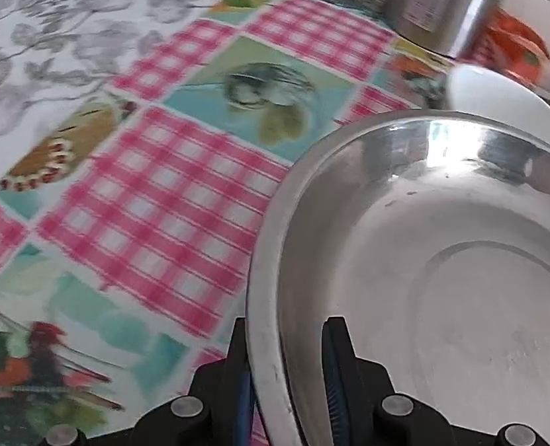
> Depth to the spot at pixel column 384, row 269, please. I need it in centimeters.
15.2 centimetres.
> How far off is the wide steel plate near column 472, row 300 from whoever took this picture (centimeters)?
14.9 centimetres.
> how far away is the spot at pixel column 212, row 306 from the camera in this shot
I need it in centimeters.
20.2 centimetres.
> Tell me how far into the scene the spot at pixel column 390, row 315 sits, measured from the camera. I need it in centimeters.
14.2 centimetres.
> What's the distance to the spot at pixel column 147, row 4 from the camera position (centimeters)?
35.5 centimetres.
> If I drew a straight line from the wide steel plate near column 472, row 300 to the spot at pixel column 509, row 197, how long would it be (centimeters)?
6.6 centimetres.
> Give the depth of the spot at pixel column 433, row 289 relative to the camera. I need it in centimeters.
15.1 centimetres.
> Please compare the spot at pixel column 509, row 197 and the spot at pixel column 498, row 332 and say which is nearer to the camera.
The spot at pixel column 498, row 332.
